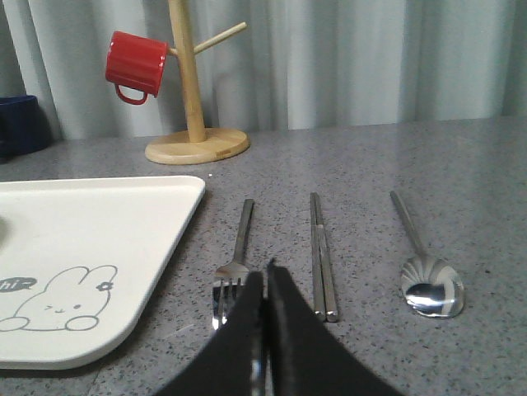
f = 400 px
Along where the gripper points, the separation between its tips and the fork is 5 inches.
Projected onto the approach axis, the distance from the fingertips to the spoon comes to 5 inches.
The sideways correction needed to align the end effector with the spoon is 4 inches right.
